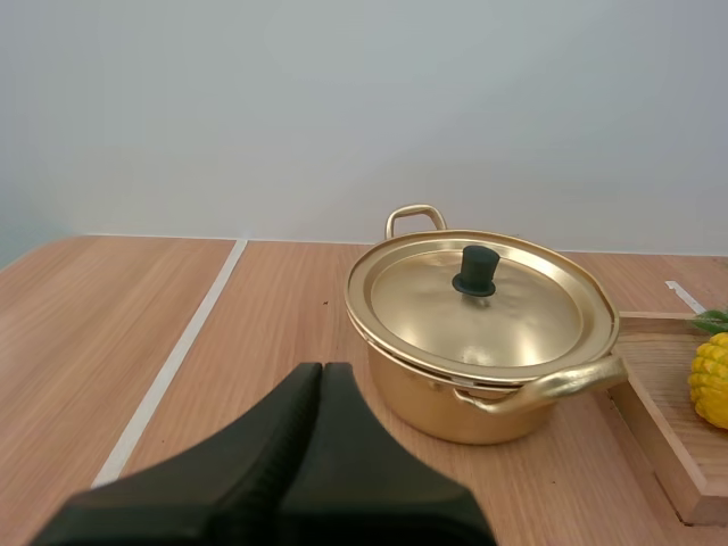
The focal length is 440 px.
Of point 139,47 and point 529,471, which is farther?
point 139,47

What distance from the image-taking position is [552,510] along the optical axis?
9.33 inches

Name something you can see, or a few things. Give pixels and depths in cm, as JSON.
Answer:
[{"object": "desk", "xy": [104, 324], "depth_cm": 36.5}, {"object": "pot", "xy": [455, 413], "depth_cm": 24.8}]

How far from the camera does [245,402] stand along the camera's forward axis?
29.7 centimetres

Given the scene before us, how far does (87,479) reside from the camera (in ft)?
0.80

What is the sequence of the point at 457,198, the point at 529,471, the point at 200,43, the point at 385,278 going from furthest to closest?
1. the point at 457,198
2. the point at 200,43
3. the point at 385,278
4. the point at 529,471

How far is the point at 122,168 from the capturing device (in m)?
0.46

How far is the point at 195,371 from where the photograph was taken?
321 mm

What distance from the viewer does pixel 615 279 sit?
0.45m

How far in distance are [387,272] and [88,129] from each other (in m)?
0.35

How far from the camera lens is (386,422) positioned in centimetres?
28.4

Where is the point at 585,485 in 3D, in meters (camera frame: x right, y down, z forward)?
(0.122, 0.122, 0.250)

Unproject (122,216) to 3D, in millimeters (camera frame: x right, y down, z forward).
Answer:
(-279, -62, 490)

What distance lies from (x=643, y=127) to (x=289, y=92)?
343 millimetres

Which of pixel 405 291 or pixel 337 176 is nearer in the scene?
pixel 405 291

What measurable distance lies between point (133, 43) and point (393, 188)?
274 mm

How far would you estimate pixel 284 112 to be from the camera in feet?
1.40

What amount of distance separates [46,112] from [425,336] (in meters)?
0.44
